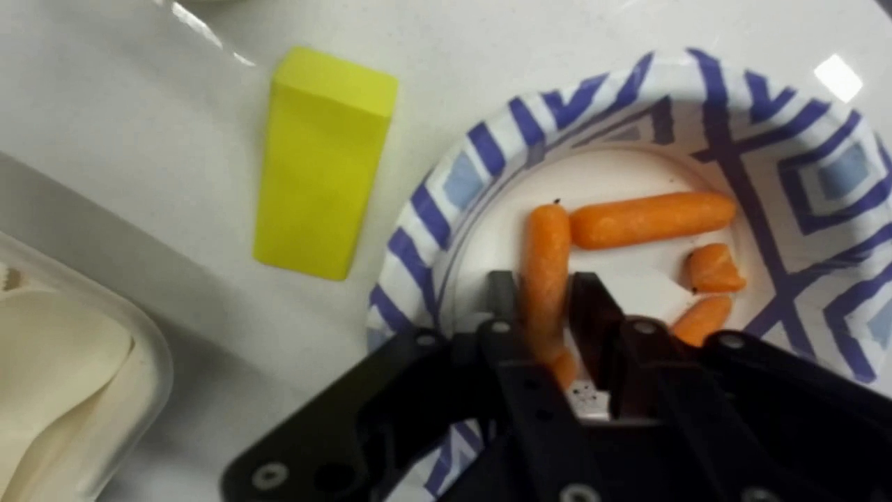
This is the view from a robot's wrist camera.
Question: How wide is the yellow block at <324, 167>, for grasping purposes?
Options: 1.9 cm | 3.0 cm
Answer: 3.0 cm

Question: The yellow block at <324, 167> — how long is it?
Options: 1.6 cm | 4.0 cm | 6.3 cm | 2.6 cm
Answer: 6.3 cm

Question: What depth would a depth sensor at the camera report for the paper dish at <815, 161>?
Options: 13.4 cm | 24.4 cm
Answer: 13.4 cm

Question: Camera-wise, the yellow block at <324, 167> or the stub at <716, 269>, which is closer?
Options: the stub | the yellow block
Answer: the yellow block

